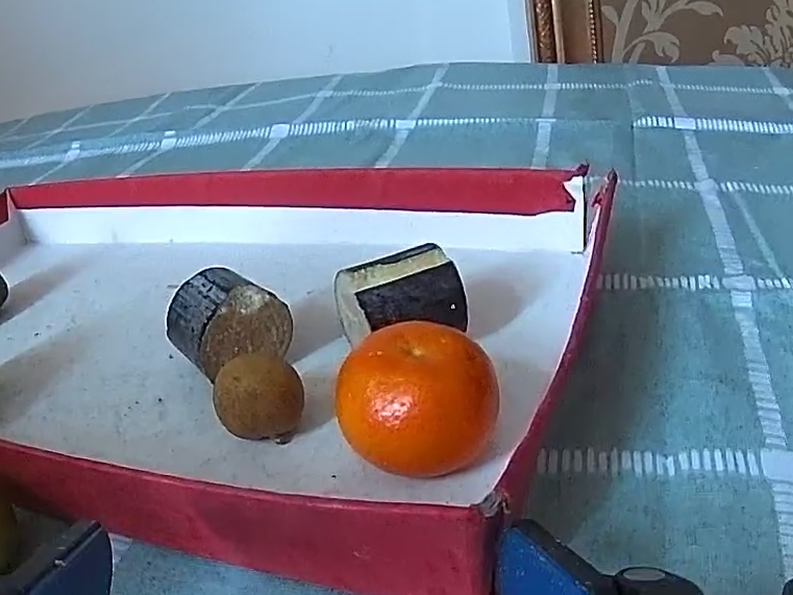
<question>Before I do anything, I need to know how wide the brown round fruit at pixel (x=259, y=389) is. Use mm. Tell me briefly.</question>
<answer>27 mm, roughly.</answer>
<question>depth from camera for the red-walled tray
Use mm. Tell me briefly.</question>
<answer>261 mm.</answer>
